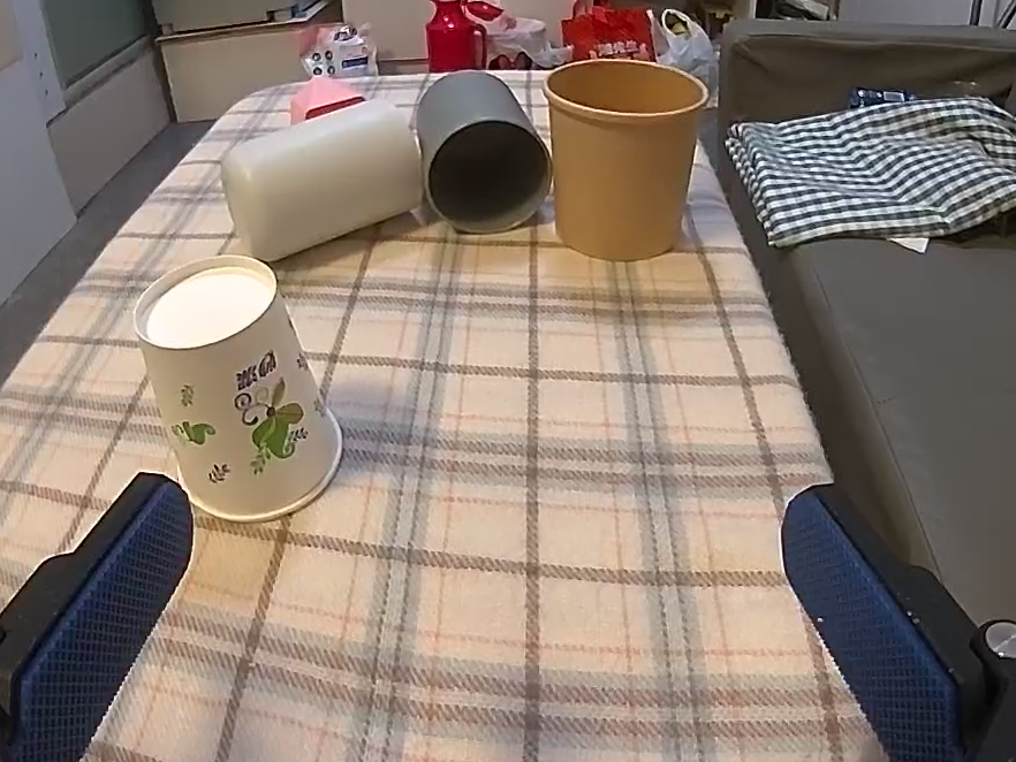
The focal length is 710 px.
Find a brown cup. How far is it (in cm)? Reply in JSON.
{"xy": [621, 120], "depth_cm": 32.7}
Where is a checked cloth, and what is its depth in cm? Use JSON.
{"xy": [532, 665], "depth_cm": 19.9}
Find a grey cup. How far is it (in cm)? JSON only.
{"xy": [487, 167], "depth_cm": 44.2}
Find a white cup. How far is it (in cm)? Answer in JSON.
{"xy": [257, 442], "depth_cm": 23.5}
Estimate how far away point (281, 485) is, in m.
0.247
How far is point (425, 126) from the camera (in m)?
0.403
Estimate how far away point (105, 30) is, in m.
1.662
